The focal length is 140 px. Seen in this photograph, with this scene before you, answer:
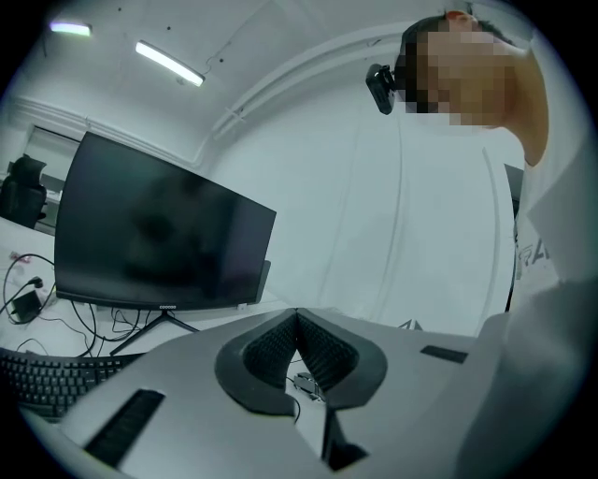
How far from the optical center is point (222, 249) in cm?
39.3

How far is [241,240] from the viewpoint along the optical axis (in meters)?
0.440

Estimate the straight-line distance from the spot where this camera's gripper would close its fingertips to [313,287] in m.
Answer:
0.731

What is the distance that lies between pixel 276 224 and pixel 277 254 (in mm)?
235

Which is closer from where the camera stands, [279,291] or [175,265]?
[175,265]

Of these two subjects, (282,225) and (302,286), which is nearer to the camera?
(302,286)

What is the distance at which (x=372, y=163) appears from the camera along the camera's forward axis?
0.718 m

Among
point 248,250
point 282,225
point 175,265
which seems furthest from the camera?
point 282,225

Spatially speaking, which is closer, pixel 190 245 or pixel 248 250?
pixel 190 245

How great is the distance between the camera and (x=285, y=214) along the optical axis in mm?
1060

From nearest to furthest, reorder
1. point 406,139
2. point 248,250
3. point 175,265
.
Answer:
point 175,265 → point 248,250 → point 406,139

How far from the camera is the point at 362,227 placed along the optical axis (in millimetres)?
697

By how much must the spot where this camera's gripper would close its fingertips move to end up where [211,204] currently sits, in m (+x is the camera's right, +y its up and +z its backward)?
(-0.241, 0.148, -0.235)

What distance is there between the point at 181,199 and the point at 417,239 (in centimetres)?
86.5

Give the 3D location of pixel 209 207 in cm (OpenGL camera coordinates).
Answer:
(-23.7, 8.7, -34.2)

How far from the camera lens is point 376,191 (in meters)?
0.682

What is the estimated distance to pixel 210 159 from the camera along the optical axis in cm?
254.8

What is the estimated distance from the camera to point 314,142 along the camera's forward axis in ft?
3.418

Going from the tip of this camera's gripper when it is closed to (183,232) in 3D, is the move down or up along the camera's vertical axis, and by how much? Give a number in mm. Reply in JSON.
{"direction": "up", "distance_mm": 70}

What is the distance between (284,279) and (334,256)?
384 millimetres

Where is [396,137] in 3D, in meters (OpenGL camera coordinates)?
(0.604, 0.616, -0.641)

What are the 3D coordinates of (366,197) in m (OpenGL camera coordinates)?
(0.380, 0.226, -0.709)

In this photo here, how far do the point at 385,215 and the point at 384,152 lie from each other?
0.410 meters

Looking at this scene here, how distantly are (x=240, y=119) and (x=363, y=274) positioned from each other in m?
2.630

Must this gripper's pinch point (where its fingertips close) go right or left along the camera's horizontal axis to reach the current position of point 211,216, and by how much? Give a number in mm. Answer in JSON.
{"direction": "left", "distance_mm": 243}

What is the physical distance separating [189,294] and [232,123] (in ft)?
9.019

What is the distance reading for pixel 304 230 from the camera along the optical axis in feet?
3.029
